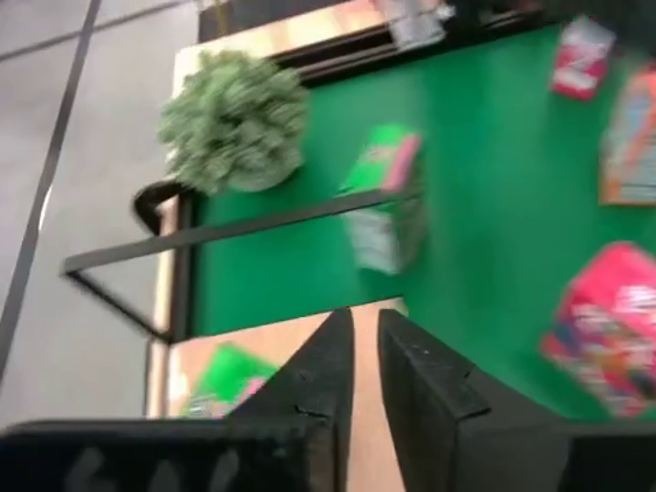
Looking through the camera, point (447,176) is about 45.8cm away.
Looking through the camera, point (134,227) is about 166.0cm away.
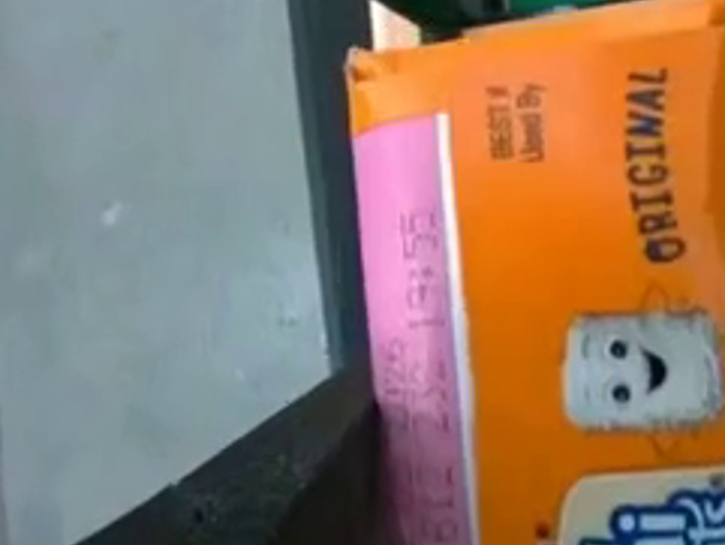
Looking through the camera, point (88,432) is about 137.6cm away.
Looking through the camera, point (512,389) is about 8.6cm away.
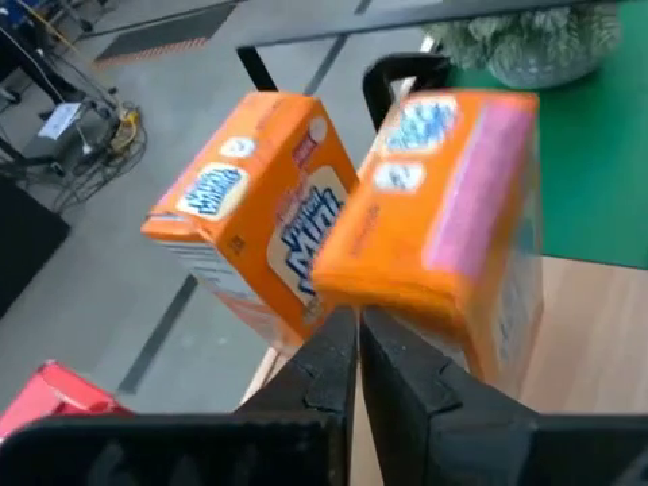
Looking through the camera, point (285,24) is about 264.3cm away.
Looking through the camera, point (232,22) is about 301.7cm away.
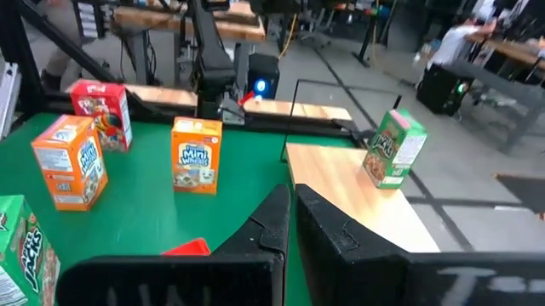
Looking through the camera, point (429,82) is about 319.6cm away.
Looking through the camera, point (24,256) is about 25.3cm away.
